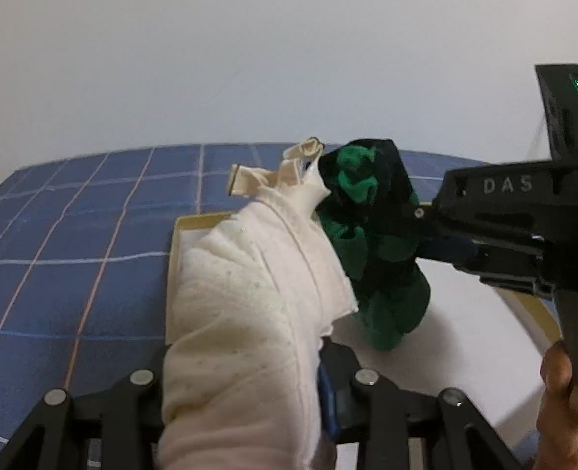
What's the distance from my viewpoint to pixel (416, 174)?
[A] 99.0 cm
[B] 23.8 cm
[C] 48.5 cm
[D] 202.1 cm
[C]
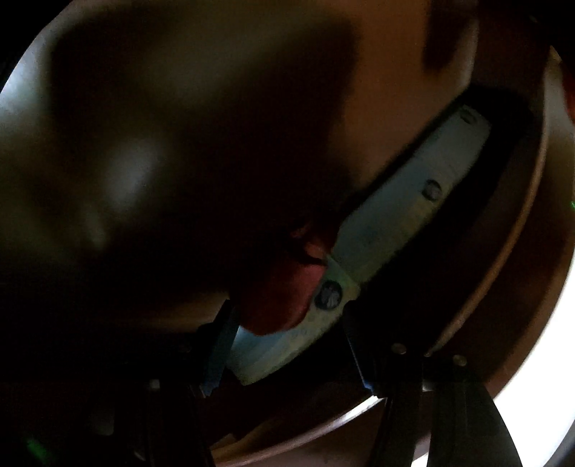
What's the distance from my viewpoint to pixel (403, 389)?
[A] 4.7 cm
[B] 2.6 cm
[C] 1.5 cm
[A]
